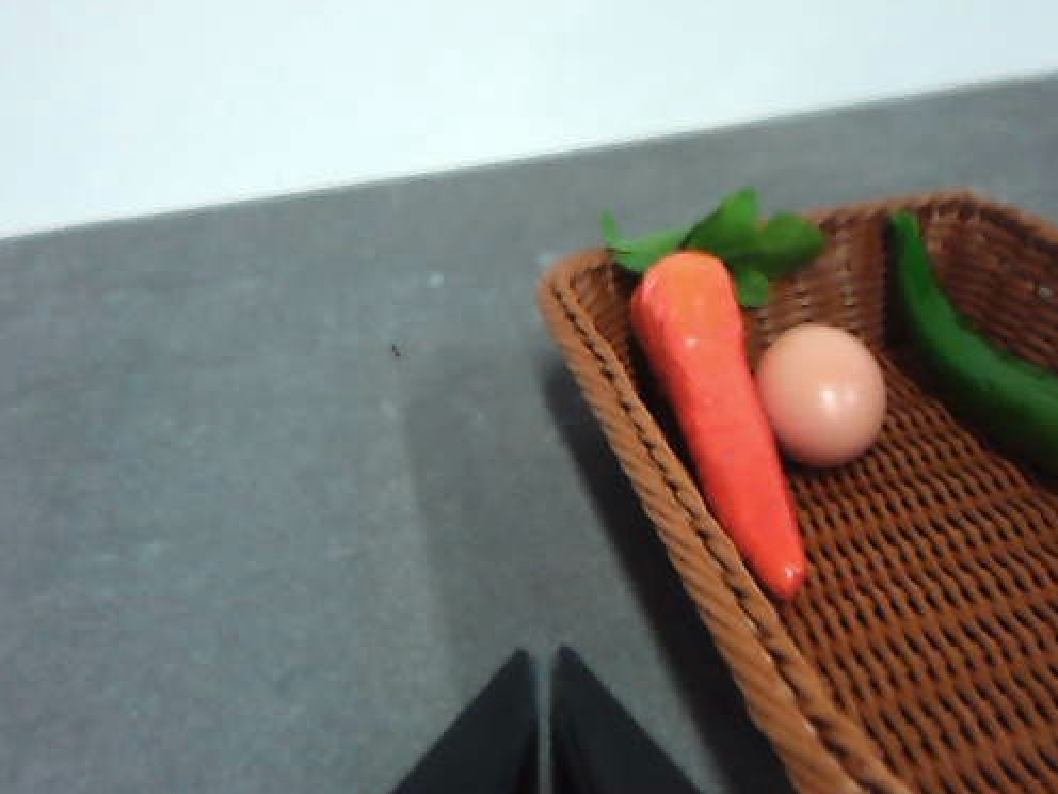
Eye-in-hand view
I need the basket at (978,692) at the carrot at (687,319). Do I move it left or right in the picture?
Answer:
left
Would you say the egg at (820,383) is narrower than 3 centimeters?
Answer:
No
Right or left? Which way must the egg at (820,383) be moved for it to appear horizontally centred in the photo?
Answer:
left
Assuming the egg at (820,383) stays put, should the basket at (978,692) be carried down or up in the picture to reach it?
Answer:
up
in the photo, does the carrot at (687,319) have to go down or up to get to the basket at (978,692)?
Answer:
down
